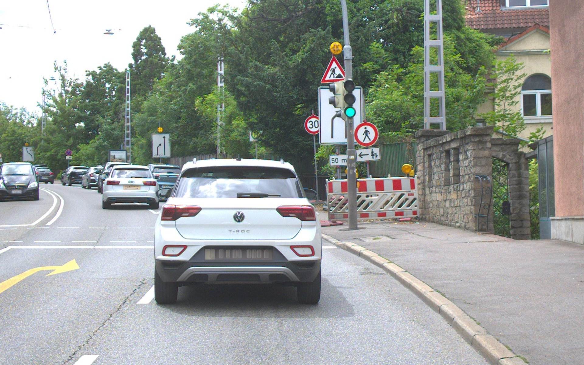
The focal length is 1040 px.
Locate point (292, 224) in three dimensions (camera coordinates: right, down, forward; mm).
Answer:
(25, 443, 10203)

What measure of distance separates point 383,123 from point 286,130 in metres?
9.49

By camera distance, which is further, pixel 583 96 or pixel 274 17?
pixel 274 17

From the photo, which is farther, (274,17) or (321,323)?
(274,17)

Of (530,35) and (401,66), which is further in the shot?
(530,35)

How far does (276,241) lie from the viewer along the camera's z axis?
10.1 metres

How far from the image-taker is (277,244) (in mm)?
10144

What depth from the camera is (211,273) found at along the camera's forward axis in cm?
1002

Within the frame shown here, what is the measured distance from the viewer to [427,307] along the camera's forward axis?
448 inches

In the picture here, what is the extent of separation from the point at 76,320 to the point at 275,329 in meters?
2.09

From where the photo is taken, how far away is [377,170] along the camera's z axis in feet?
95.5

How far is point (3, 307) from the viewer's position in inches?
455

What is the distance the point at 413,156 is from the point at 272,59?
11.7 metres

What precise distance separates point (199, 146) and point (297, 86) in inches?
1294

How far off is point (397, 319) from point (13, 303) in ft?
14.1

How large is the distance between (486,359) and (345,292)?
15.4 feet

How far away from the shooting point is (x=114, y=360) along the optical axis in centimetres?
837

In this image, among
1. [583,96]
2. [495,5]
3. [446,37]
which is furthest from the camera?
[495,5]

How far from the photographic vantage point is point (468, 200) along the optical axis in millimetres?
20736

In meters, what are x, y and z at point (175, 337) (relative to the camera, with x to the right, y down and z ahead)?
(-1.05, 1.45, 9.56)

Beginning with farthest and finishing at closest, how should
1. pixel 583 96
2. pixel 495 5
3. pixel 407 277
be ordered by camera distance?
pixel 495 5 → pixel 583 96 → pixel 407 277

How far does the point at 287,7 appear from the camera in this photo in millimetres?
34878

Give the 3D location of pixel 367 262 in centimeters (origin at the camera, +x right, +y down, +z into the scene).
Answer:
(123, 132, 1660)
